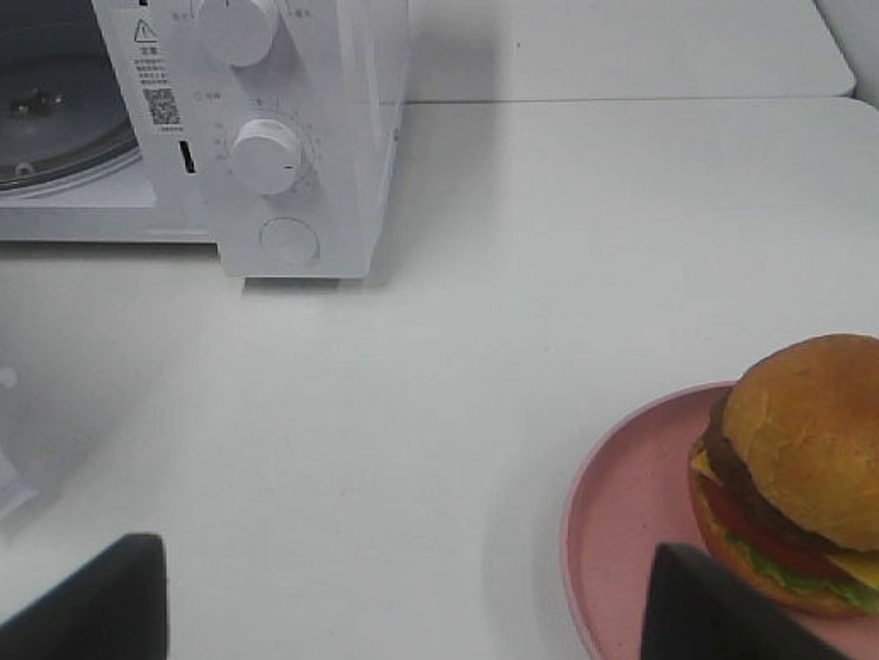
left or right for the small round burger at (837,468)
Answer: right
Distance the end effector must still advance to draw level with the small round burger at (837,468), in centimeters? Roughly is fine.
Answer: 18 cm
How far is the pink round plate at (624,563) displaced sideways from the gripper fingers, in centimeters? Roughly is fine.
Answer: right: 10 cm
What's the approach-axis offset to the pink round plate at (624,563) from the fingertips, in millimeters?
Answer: 227 mm
